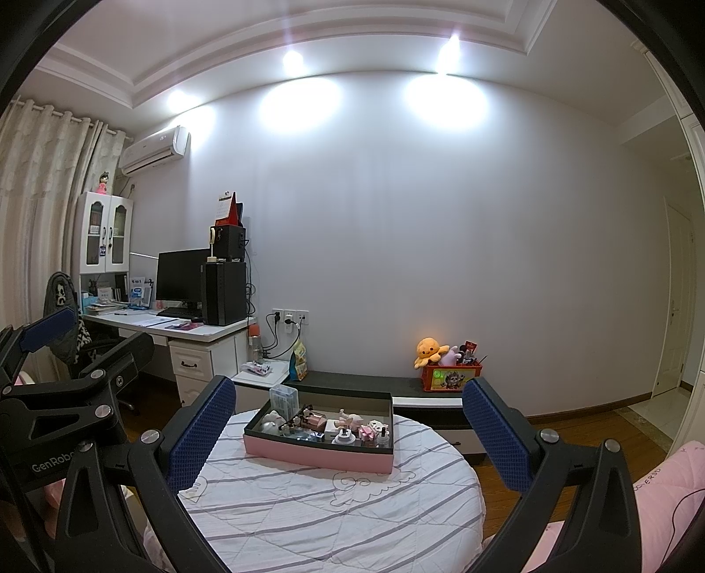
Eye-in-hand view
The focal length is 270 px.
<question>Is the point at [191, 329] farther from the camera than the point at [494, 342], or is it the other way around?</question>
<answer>point at [494, 342]</answer>
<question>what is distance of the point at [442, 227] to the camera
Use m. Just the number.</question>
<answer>1.49</answer>
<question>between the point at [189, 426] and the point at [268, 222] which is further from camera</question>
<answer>point at [268, 222]</answer>
